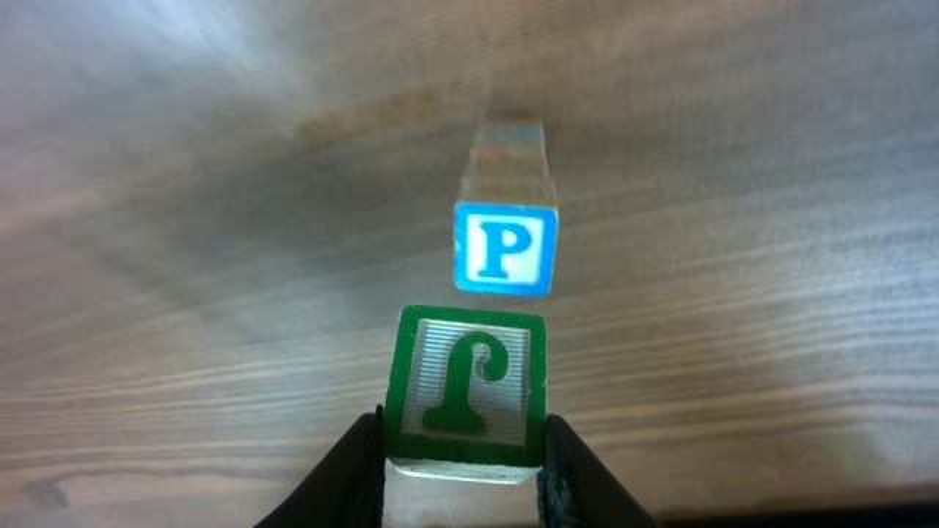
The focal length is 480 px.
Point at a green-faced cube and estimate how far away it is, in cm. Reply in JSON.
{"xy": [467, 386], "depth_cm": 9.6}
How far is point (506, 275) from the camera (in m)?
0.144
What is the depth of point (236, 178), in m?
0.275
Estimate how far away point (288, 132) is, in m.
0.259
